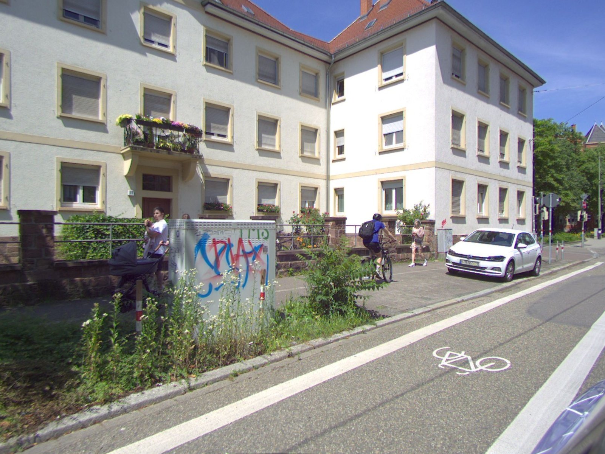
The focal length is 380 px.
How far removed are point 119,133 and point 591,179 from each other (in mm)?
61456

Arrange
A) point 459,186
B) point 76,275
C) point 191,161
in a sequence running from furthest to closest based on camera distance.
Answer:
point 459,186
point 191,161
point 76,275

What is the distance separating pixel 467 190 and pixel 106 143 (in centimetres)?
1559

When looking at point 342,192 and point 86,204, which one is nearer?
point 86,204

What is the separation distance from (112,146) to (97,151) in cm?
51

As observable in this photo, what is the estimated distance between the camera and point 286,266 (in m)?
10.4

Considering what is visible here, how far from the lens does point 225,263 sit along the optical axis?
15.7 feet

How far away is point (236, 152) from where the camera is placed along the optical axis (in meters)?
16.4

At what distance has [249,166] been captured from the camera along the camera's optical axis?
1688cm

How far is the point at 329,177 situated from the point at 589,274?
11627 millimetres

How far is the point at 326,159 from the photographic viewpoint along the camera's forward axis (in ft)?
66.2

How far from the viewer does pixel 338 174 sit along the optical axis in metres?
20.1

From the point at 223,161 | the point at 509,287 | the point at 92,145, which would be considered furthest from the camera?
the point at 223,161

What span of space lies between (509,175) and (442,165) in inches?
292

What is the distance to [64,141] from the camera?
11763mm

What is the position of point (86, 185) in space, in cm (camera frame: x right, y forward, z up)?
(-742, 1237, 137)

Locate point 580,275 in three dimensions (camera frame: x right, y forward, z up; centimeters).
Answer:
(883, 1267, -150)

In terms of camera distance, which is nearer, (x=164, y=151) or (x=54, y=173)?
(x=54, y=173)

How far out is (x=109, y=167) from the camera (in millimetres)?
12731

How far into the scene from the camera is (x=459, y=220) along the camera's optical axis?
1766 centimetres

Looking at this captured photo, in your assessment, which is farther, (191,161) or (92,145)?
(191,161)

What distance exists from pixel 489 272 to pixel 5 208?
561 inches

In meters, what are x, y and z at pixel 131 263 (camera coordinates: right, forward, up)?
(-2.86, 6.07, -0.59)
